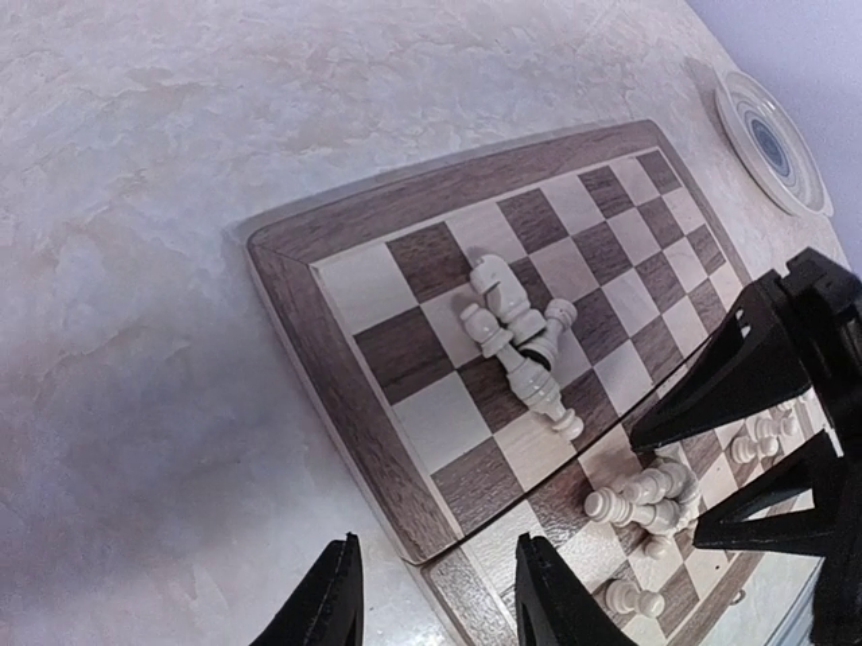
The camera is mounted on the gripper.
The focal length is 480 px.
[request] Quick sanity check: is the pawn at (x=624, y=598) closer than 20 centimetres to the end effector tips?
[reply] yes
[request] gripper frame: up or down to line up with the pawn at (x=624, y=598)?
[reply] down
